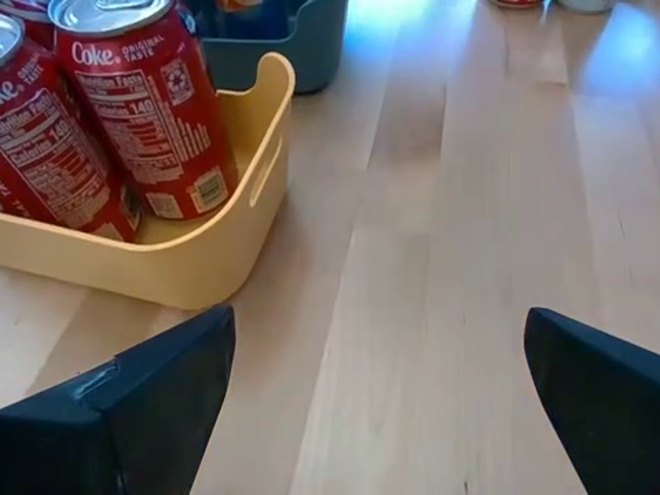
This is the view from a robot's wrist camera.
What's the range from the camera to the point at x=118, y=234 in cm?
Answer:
24.9
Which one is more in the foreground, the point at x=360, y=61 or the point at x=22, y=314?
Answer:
point at x=22, y=314
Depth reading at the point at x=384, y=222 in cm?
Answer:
27.7
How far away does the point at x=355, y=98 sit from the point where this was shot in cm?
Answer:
35.3
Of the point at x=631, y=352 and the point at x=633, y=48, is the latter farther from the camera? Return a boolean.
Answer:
True
